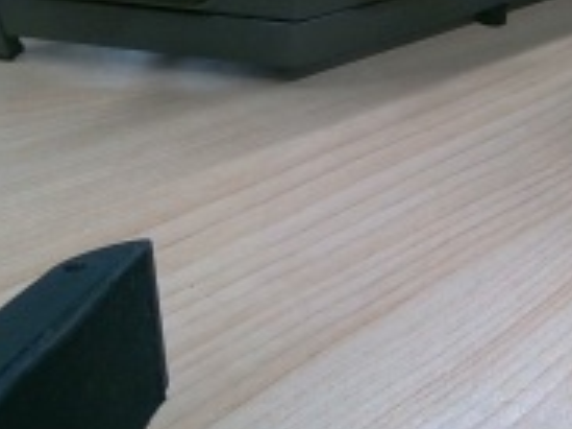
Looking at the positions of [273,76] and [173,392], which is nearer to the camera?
[173,392]

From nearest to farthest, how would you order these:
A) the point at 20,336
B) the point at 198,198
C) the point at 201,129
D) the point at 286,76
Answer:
1. the point at 20,336
2. the point at 198,198
3. the point at 201,129
4. the point at 286,76

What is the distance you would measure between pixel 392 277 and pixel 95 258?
133 mm

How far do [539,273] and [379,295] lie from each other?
53mm

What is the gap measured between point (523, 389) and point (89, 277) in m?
0.130

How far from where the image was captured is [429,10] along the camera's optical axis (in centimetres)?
32.8

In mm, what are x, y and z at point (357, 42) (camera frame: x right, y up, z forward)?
(34, 79, 313)

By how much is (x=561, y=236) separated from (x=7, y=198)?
0.190 metres

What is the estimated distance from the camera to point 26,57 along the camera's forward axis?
33.1 centimetres

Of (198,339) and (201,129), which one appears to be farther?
(201,129)

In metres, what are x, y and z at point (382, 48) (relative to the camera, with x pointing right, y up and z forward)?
(0.049, 0.082, 0.336)

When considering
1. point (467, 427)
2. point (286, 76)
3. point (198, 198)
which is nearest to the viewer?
point (467, 427)

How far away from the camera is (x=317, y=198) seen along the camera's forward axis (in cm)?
24.4

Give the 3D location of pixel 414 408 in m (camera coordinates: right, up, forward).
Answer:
(0.034, -0.050, 0.173)

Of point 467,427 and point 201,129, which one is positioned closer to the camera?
point 467,427

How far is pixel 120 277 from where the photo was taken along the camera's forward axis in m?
0.088

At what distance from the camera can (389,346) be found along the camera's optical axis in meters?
0.190

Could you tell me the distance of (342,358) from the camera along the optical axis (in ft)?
0.614

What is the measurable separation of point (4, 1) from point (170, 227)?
14.5 centimetres

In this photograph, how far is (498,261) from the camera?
21.5 cm

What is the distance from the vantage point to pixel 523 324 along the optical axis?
0.194 meters

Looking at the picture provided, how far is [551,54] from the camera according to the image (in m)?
0.331

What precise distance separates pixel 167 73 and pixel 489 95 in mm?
145
